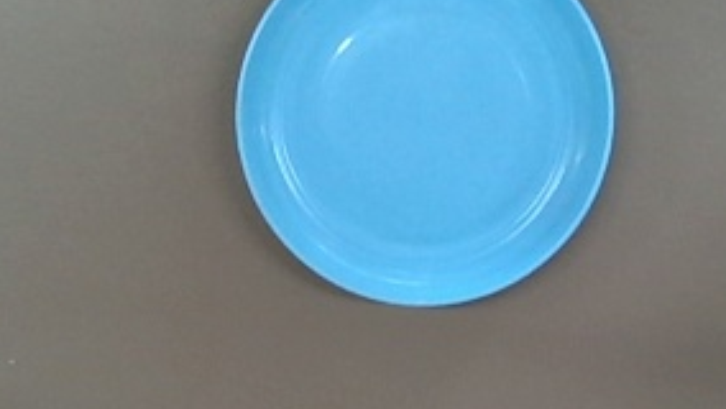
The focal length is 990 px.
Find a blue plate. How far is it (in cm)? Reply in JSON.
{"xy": [428, 83], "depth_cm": 53.6}
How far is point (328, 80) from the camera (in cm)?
53.5
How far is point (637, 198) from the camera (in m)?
0.553
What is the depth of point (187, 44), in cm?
53.5
